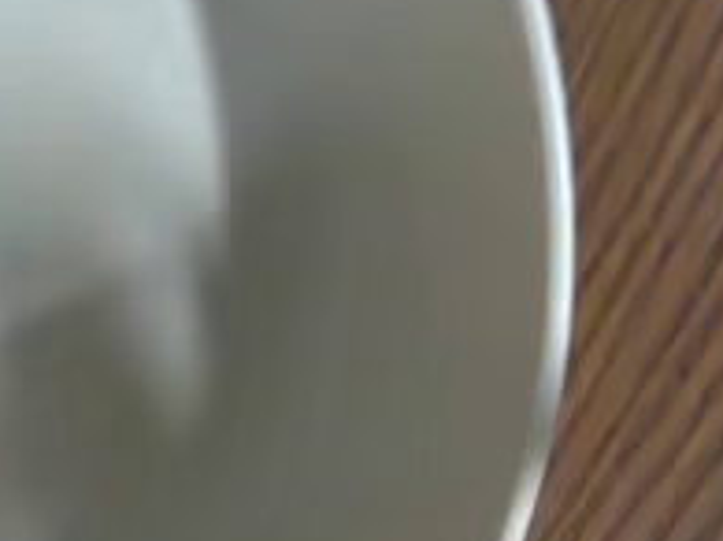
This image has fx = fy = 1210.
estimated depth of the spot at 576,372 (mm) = 166
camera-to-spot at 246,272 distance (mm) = 167
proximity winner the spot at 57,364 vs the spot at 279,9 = spot at 279,9
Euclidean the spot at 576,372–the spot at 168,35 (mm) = 70
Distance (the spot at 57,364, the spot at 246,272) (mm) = 33
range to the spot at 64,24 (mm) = 156
